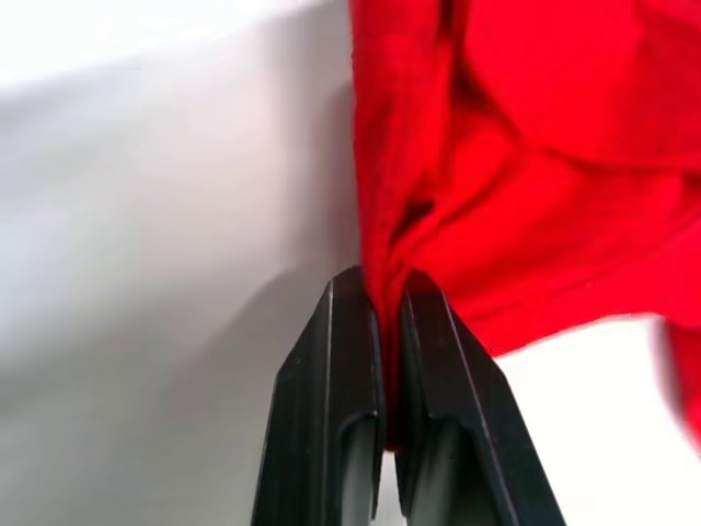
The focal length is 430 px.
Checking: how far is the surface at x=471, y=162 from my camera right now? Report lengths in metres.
The depth is 0.107 m.

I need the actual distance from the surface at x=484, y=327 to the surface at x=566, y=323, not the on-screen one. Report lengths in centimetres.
Roughly 2.6 cm in a straight line.

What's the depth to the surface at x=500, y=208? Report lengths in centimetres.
10.9 cm, roughly.

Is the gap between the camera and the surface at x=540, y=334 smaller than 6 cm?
No.

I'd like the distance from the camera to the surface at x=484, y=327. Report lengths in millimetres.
Approximately 103 mm.

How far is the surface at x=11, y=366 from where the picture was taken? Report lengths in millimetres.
Somewhere near 78 mm.

